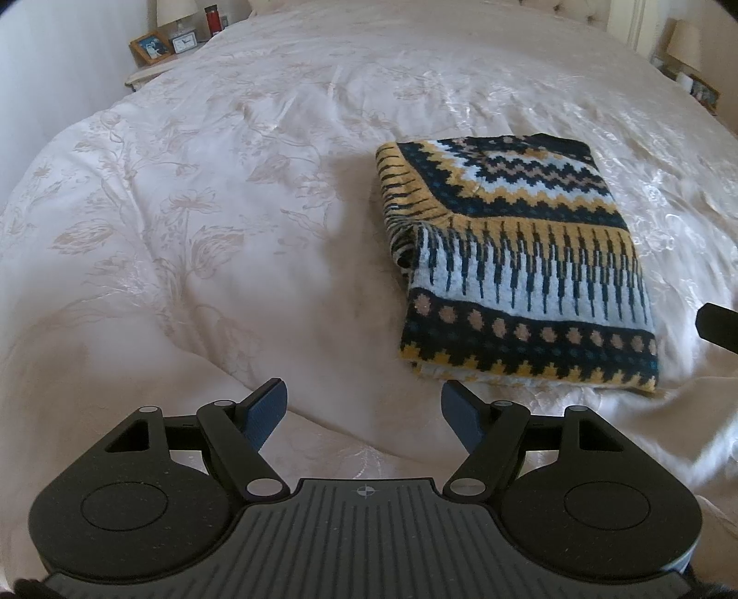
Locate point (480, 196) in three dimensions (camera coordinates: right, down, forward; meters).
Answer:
(0.084, -0.082, 0.234)

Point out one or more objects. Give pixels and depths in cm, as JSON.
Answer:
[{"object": "bedspread", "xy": [207, 207], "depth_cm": 30.1}, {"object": "knitted sweater", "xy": [516, 272], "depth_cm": 20.3}]

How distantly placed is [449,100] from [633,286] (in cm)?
32.9

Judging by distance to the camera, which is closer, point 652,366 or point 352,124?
point 652,366

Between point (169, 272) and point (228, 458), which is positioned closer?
point (228, 458)

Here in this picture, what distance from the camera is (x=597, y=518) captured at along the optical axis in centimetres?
4.4

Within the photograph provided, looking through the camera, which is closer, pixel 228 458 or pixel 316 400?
pixel 228 458

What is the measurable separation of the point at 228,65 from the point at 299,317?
0.58 m

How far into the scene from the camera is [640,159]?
332 millimetres

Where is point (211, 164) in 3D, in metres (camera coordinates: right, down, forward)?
(-0.170, -0.161, 0.335)

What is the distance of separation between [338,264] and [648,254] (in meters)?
0.29

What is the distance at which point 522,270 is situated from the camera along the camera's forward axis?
20.4 cm

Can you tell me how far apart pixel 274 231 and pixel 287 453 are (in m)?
0.18

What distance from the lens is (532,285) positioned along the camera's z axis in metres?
0.20

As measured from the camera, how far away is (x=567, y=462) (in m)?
0.06

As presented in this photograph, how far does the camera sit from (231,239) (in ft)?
0.92

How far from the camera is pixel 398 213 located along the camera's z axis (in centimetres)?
23.2

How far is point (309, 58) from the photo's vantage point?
48.2cm
